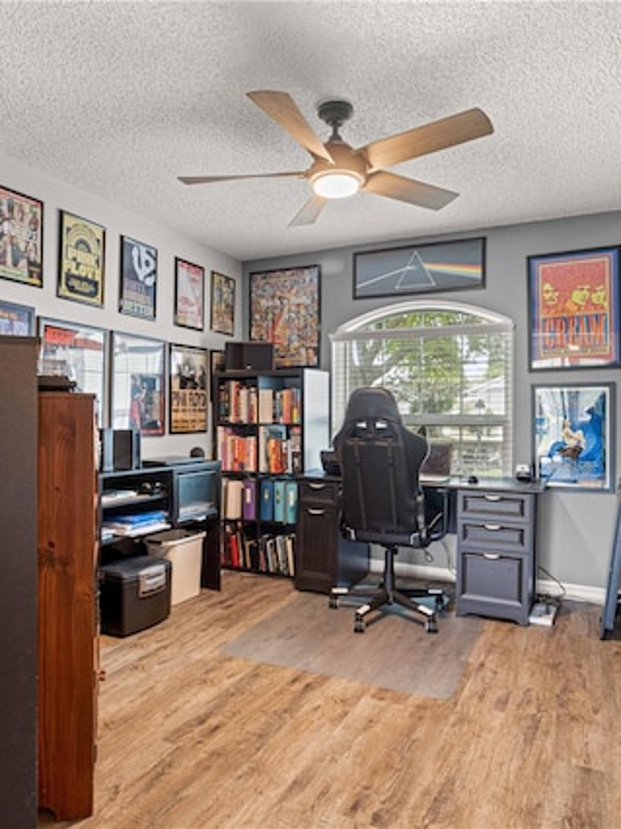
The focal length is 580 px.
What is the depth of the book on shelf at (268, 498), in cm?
433.2
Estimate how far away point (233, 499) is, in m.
4.414
